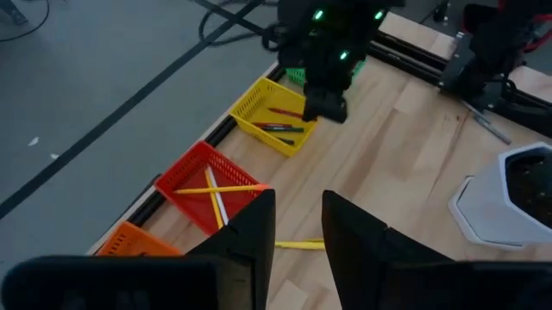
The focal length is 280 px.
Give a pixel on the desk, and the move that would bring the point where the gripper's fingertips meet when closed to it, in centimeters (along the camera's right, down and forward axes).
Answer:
[405, 155], offset (24.4, -2.3, 44.3)

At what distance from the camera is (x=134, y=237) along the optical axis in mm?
445

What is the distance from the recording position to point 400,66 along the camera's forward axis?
0.659 meters

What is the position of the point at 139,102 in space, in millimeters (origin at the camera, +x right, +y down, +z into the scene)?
(-817, -322, 1638)

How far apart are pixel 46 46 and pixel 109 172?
1133mm

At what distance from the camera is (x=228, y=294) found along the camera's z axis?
0.039m

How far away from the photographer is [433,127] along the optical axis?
584mm

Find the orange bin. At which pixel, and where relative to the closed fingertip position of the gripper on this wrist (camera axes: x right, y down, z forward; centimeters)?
(129, 241), offset (-24.7, 11.6, 33.5)

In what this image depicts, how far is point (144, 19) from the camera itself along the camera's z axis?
78.73 inches

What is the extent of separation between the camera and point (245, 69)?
1.793 m

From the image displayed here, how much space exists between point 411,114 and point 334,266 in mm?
590

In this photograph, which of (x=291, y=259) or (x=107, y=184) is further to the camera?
(x=107, y=184)

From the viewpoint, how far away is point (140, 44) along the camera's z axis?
1872 mm

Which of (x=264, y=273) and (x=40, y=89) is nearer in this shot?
(x=264, y=273)

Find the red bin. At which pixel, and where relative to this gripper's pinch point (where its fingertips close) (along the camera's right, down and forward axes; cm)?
[194, 172], offset (-16.4, 0.9, 40.5)

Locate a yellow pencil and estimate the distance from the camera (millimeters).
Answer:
(301, 245), 460 millimeters

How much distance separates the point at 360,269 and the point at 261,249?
26 millimetres

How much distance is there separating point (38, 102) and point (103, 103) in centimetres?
37.6

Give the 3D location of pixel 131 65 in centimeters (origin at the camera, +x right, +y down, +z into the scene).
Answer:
(-94.2, -59.6, 178.4)

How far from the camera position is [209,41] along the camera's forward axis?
6.233 feet

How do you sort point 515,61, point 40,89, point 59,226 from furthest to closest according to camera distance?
point 40,89
point 59,226
point 515,61
